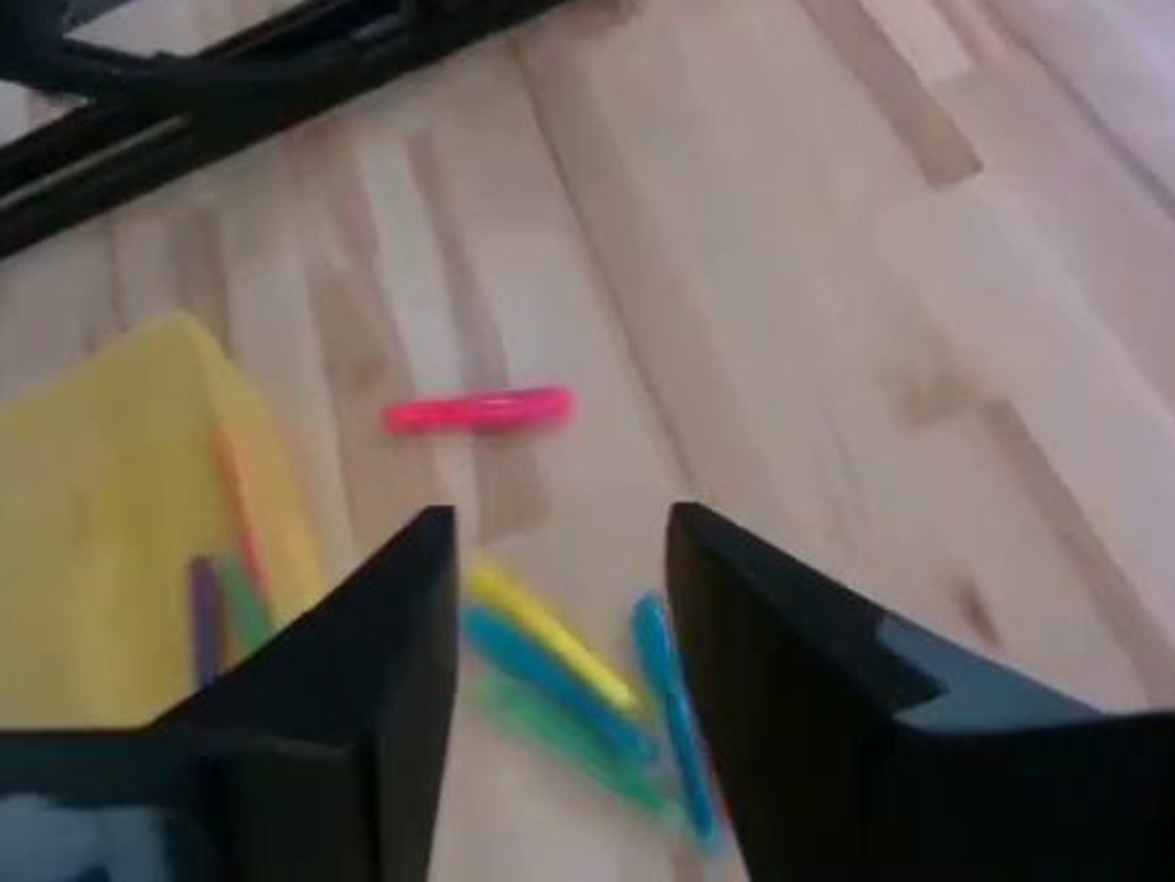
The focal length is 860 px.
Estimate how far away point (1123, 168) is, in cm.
33.8
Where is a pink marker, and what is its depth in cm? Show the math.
Position in the image: (540, 406)
Endpoints: (386, 424), (571, 403)
Apparent span = √((571 - 386)² + (424 - 403)²) = 186 px
Physical span ≈ 8.4 cm
Depth = focal length · physical span / apparent span = 860 · 8.4 / 186 = 38.8 cm
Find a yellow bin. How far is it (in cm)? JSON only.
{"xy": [92, 490], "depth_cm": 42.0}
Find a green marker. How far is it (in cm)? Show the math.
Position in the image: (511, 702)
Endpoints: (482, 686), (681, 812)
Apparent span = √((681 - 482)² + (812 - 686)²) = 236 px
Physical span ≈ 8.3 cm
Depth = focal length · physical span / apparent span = 860 · 8.3 / 236 = 30.2 cm
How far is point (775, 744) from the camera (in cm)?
7.8
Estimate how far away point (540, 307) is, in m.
0.39
